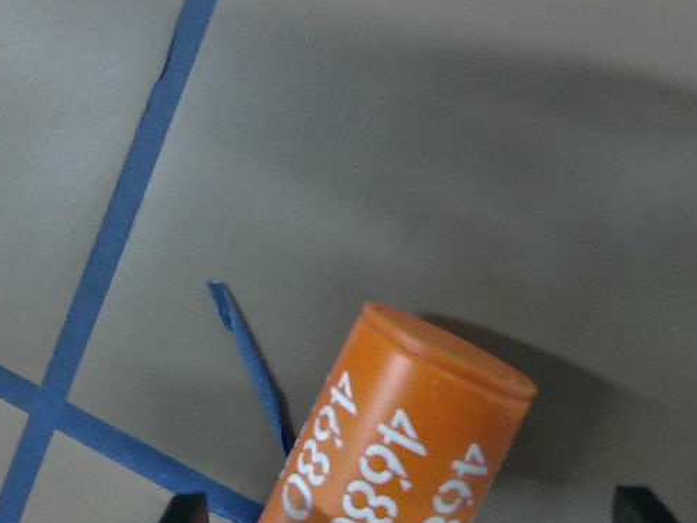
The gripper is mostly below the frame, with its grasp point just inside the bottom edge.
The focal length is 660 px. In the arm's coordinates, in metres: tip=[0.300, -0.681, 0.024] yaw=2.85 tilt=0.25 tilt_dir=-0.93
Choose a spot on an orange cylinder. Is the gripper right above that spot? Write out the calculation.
Orange cylinder: pixel (412, 426)
Where the gripper would land: (405, 505)
Gap right in the picture ≈ 0.004 m
Gap up in the picture ≈ 0.023 m
Picture right, in the arm's axes = (cos(yaw), sin(yaw)) = (cos(2.85), sin(2.85)) = (-0.958, 0.287)
Picture up, in the arm's axes = (-sin(yaw), cos(yaw)) = (-0.287, -0.958)
Move = gap right * picture right + gap up * picture up = 0.004 * (-0.958, 0.287) + 0.023 * (-0.287, -0.958) = (-0.010, -0.021) m
New position = tip + move = (0.300, -0.681) + (-0.010, -0.021) = (0.290, -0.702) m
Length of the move = sqrt((-0.010)^2 + (-0.021)^2) = 0.023 m
Lined up (within 0.02 m)? 0.023 >= 0.02, so no
